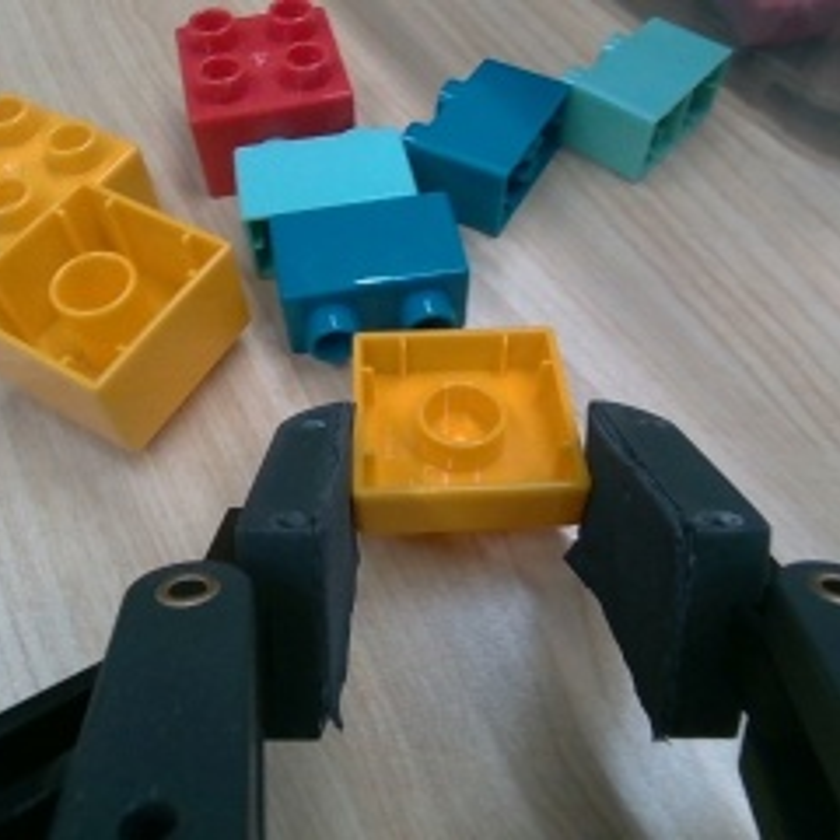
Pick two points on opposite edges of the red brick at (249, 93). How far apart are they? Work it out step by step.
True size ≈ 3.1 cm
Edges: (188, 110), (344, 68)
Apparent size = √((344 - 188)² + (110 - 68)²) = 162 px
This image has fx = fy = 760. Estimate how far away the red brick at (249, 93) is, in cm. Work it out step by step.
Distance from the camera = focal length × true size / apparent size = 760 × 3.1 / 162 = 14.5 cm
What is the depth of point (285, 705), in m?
0.073
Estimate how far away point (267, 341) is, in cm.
13.7
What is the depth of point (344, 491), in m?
0.083
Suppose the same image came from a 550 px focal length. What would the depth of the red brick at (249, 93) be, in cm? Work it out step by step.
Distance from the camera = focal length × true size / apparent size = 550 × 3.1 / 162 = 10.5 cm
